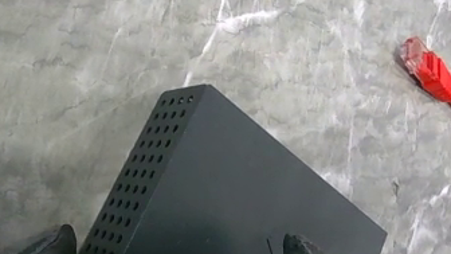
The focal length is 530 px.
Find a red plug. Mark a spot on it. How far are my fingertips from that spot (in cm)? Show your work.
Where the fingertips would meet: pixel (175, 243), depth: about 14.9 cm
Red plug: pixel (423, 63), depth: about 24.4 cm
Forward = object depth - fingertip depth = 24.4 - 14.9 = 9.5 cm
Right of the fingertips: about 11.2 cm
Down from the fingertips: about -7.2 cm
Total distance = sqrt(forward^2 + right^2 + down^2) = sqrt(9.5^2 + 11.2^2 + (-7.2)^2) = 16.4 cm
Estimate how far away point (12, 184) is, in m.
0.14
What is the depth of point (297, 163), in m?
0.17
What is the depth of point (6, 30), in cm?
14.1
